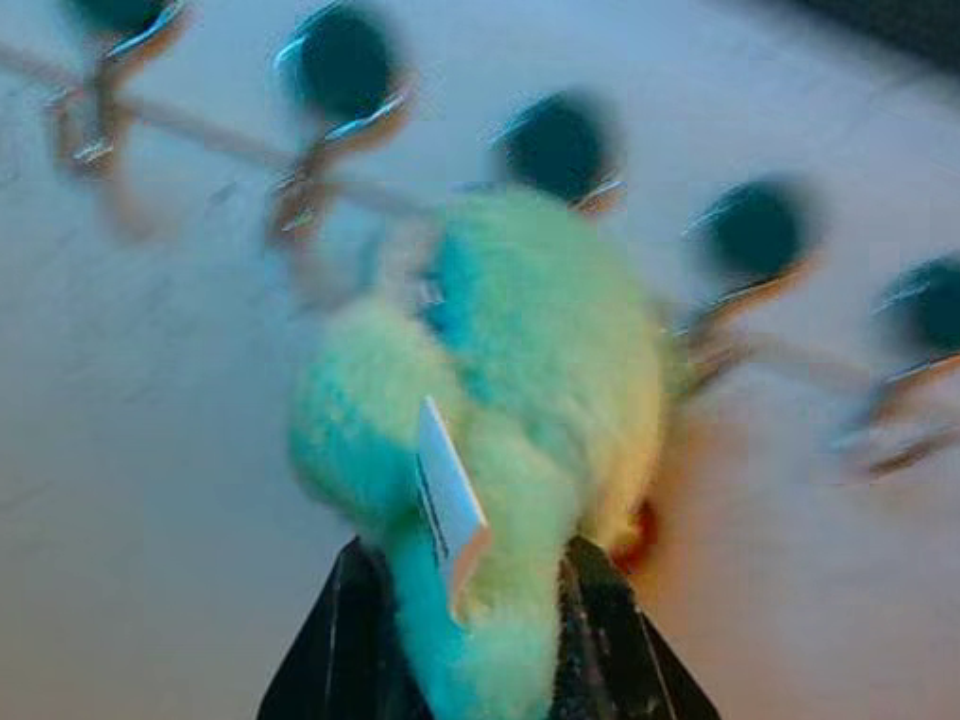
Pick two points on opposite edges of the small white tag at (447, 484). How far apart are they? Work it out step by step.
True span ≈ 1.9 cm
Opposite edges: (427, 397), (470, 576)
Span in pixels = √((470 - 427)² + (576 - 397)²) = 184 px
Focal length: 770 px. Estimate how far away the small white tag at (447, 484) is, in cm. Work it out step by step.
Distance from the camera = focal length × true span / span in pixels = 770 × 1.9 / 184 = 8.0 cm
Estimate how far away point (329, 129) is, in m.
0.147
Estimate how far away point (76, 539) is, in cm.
17.2
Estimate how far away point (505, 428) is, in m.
0.086
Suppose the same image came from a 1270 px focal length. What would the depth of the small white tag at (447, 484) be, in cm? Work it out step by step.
Distance from the camera = focal length × true span / span in pixels = 1270 × 1.9 / 184 = 13.1 cm
